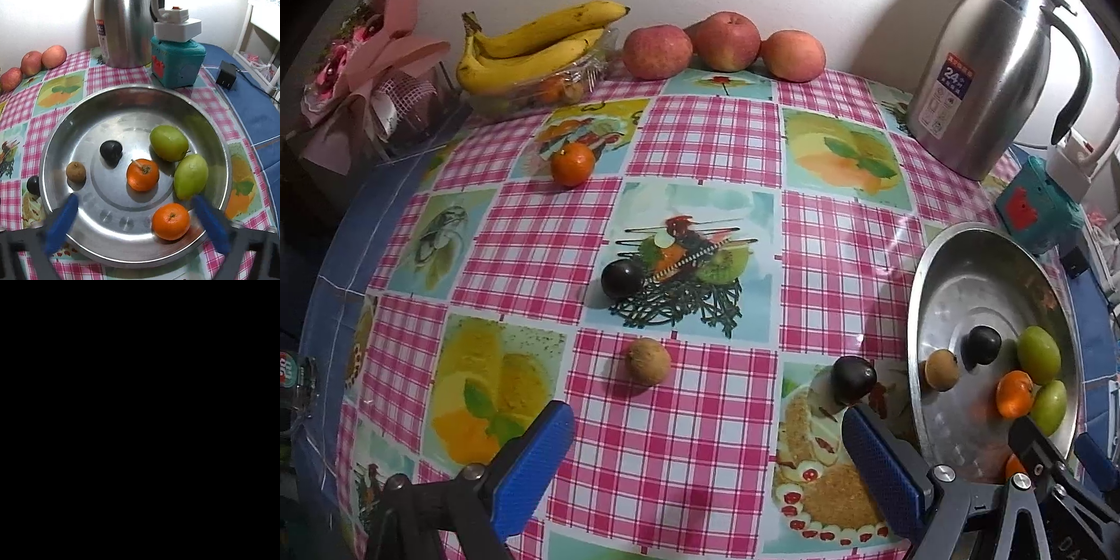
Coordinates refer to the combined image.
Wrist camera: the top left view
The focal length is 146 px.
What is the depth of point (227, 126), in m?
0.208
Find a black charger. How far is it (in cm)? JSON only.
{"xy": [226, 75], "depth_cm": 22.5}
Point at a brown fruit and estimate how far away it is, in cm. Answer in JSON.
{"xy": [76, 172], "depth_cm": 16.1}
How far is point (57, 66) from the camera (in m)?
0.313
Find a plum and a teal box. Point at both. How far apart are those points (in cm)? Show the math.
Plum: at (110, 150), depth: about 17.1 cm
Teal box: at (176, 59), depth: about 18.3 cm
Gap across the image: about 16.8 cm
Depth gap = 18.3 - 17.1 = 1.2 cm
Total distance = sqrt(gap across the image^2 + depth gap^2) = sqrt(16.8^2 + 1.2^2) = 16.8 cm
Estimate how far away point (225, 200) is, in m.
0.130
